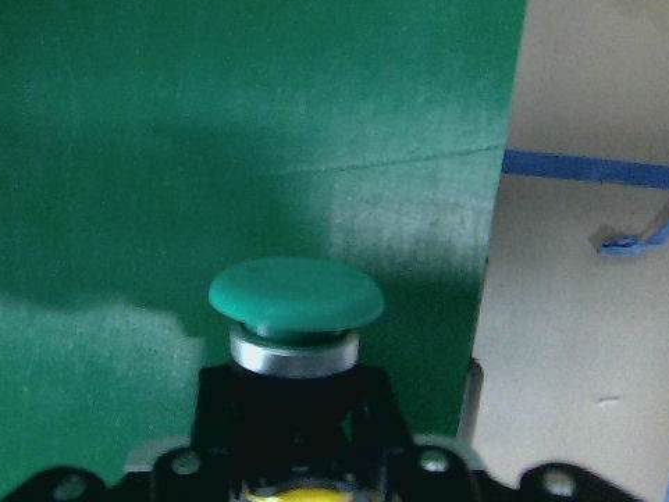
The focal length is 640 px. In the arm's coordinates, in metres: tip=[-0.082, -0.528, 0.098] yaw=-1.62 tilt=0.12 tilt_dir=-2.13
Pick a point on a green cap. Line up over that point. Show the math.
Green cap: pixel (287, 299)
Where the gripper would land: (298, 401)
Error right in the picture ~ -0.003 m
Error up in the picture ~ 0.028 m
Picture right, in the arm's axes = (cos(yaw), sin(yaw)) = (cos(-1.62), sin(-1.62)) = (-0.049, -0.999)
Picture up, in the arm's axes = (-sin(yaw), cos(yaw)) = (0.999, -0.049)
Move = error right * picture right + error up * picture up = -0.003 * (-0.049, -0.999) + 0.028 * (0.999, -0.049) = (0.028, 0.002) m
Goal = tip + move = (-0.082, -0.528) + (0.028, 0.002) = (-0.054, -0.526) m
Length of the move = sqrt(0.028**2 + 0.002**2) = 0.028 m
Lined up before moving (within 0.02 m)? 0.028 >= 0.02, so no
